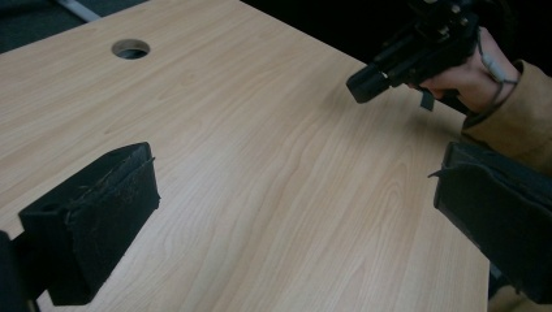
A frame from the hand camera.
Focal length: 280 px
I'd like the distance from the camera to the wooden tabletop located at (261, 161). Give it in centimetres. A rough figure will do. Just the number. 32
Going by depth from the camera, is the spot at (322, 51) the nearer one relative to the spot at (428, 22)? nope
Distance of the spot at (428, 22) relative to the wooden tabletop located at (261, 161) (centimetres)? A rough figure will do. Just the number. 23
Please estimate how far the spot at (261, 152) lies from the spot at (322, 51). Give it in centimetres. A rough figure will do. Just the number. 26
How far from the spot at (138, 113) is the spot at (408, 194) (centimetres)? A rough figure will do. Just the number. 33
